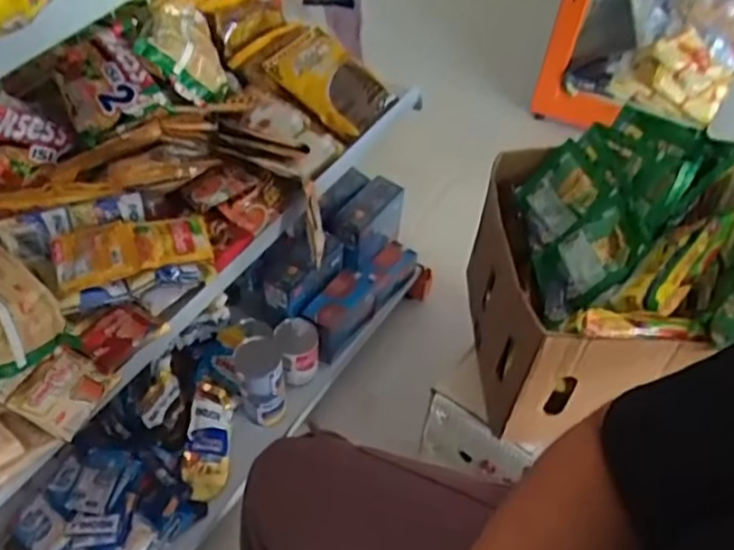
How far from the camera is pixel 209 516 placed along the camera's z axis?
1011 millimetres

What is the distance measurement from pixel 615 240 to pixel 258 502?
1.515 feet

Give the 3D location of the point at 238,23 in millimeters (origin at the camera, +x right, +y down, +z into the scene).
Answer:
(-195, -379, 1016)

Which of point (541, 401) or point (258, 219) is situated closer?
point (541, 401)

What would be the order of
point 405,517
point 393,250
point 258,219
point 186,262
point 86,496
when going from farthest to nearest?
1. point 393,250
2. point 86,496
3. point 258,219
4. point 186,262
5. point 405,517

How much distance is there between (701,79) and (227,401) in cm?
135.4

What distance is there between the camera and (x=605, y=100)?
1.799 meters

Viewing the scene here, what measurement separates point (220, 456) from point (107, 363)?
16.92 inches

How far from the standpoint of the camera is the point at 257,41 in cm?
101.8

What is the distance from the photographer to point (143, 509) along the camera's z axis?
37.97 inches

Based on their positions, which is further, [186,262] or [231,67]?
[231,67]

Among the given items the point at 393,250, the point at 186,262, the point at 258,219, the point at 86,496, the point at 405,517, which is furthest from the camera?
the point at 393,250

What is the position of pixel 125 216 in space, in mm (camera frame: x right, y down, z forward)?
(-287, -70, 781)

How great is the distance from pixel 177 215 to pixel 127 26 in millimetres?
258

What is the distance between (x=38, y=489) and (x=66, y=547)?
0.381 feet

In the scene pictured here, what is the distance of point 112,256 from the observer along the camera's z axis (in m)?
0.713

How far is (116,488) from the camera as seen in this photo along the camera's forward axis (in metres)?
0.957

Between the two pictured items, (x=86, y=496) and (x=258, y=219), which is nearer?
(x=258, y=219)

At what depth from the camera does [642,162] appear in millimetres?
836

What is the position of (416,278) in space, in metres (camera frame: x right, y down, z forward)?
(0.091, 0.007, 1.348)

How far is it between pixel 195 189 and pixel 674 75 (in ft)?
4.275

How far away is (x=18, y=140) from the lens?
718mm

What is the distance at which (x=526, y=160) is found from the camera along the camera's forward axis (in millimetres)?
889
